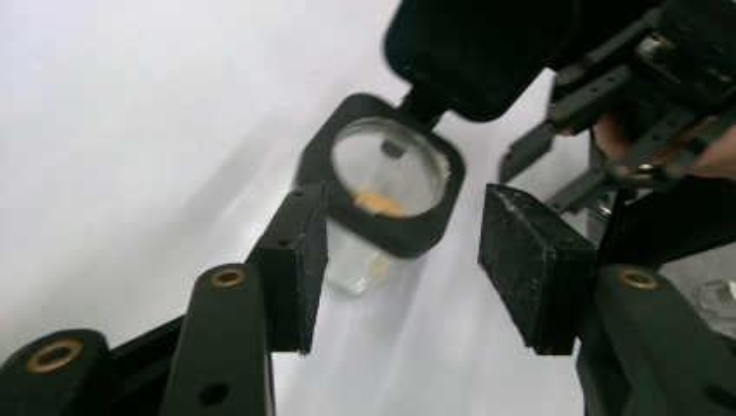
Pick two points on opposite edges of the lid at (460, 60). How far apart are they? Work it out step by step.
Actual size ≈ 7.7 cm
Edge pixels: (387, 60), (551, 60)
Size in the image = 551 − 387 = 164 px
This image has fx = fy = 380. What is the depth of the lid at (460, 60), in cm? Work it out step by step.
Distance from the camera = focal length × actual size / size in the image = 380 × 7.7 / 164 = 17.8 cm
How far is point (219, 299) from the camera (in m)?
0.07
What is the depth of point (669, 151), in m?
0.19
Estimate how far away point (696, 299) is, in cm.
119.6
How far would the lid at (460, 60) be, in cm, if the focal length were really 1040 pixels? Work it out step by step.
Distance from the camera = focal length × actual size / size in the image = 1040 × 7.7 / 164 = 48.8 cm
